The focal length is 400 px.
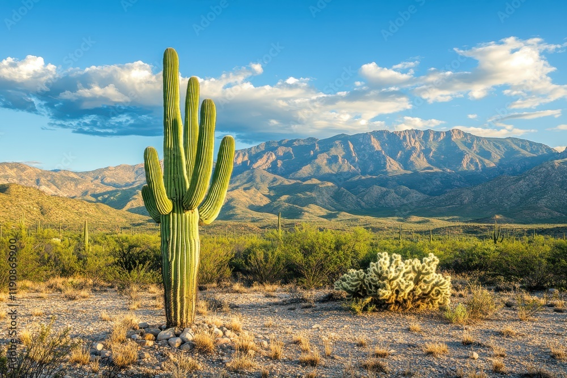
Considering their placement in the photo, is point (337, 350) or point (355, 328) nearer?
point (337, 350)

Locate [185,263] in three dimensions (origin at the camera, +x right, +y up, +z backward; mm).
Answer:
(-1783, -1356, -7188)

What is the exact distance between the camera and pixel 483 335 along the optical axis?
24.5 feet

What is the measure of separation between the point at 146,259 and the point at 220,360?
34.1 ft

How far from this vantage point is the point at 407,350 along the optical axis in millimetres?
6621

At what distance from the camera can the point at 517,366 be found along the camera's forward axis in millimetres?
5785

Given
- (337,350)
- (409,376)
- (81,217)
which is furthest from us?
(81,217)

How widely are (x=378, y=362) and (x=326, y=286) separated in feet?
28.1

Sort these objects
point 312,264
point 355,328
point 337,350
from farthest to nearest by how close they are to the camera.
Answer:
1. point 312,264
2. point 355,328
3. point 337,350

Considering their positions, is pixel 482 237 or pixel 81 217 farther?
pixel 81 217

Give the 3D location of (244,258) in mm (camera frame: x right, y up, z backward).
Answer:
(-1683, -3022, -17188)

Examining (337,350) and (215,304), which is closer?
(337,350)

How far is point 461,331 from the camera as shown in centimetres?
779

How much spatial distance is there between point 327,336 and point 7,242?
11.9 metres

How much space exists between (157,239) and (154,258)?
439 centimetres

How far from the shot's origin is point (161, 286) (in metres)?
13.9

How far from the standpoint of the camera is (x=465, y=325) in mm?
8281

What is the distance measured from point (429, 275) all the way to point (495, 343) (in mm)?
2775

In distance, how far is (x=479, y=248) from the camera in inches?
656

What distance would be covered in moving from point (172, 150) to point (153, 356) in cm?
359

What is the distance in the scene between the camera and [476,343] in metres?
6.90

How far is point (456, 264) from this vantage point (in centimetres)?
1683

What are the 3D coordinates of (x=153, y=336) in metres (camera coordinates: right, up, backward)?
(-2.23, -2.54, -6.81)
